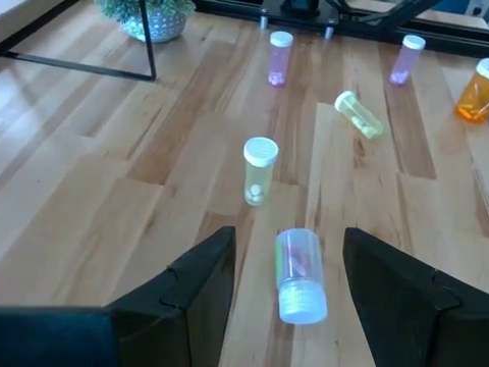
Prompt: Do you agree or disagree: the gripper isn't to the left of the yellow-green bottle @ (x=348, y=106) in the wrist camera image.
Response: Disagree

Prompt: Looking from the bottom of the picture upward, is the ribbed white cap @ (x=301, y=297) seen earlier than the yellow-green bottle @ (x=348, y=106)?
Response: Yes

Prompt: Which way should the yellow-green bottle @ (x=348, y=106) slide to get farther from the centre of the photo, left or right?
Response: Right

